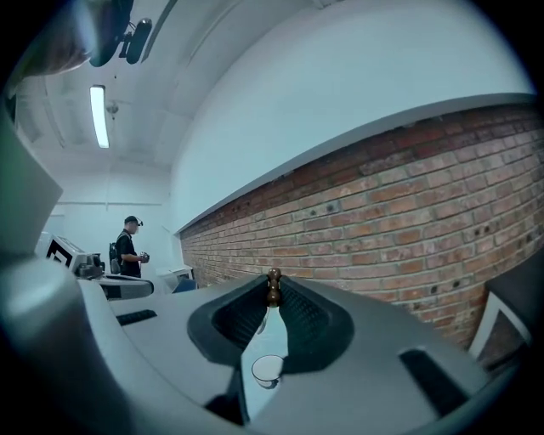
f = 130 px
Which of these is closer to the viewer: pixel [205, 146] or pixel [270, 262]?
pixel [270, 262]
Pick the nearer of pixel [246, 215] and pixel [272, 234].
pixel [272, 234]
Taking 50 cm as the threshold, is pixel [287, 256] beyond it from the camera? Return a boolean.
True
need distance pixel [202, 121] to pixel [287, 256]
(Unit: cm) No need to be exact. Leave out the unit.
172
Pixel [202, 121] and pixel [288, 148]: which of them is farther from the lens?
pixel [202, 121]
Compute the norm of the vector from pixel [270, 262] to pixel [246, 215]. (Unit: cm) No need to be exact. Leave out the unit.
36
